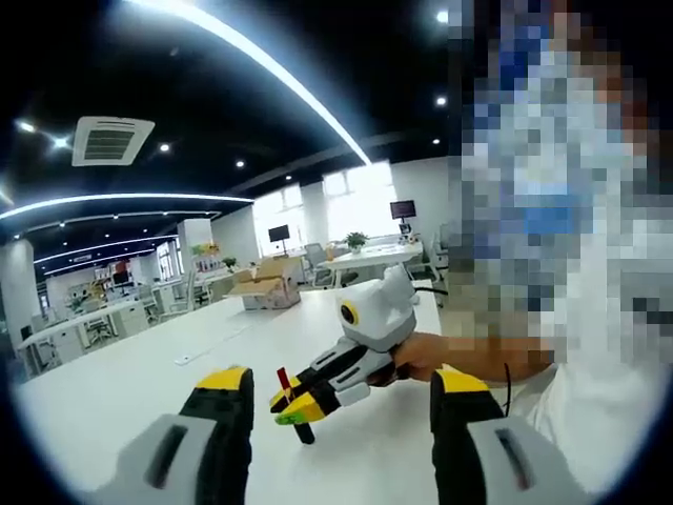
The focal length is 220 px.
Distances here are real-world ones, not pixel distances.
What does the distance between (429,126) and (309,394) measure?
4553 mm

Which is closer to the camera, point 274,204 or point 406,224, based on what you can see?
point 406,224

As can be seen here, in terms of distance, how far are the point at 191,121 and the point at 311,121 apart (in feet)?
6.11

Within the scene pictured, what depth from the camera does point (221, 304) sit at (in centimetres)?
109.5

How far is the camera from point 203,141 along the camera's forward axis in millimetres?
2548

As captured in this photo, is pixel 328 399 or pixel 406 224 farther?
pixel 406 224

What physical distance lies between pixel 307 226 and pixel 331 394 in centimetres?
535.2

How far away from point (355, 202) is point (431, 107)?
8.819 feet

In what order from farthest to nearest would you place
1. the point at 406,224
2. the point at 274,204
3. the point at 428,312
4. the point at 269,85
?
the point at 274,204
the point at 406,224
the point at 269,85
the point at 428,312

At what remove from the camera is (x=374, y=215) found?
15.652 feet

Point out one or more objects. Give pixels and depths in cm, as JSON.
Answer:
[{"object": "cardboard box", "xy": [268, 285], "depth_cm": 81.0}, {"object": "lipstick", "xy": [283, 379], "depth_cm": 19.3}]

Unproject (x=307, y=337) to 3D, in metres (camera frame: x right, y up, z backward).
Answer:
(-0.088, -0.184, -0.549)

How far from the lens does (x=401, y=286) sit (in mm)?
218

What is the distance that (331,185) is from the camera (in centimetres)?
502.4

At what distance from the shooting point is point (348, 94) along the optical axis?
2380 mm

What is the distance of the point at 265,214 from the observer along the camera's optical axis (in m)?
5.74

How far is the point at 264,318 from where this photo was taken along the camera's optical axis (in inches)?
29.68

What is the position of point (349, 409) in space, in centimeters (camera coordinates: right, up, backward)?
(1.1, -20.1, -26.4)
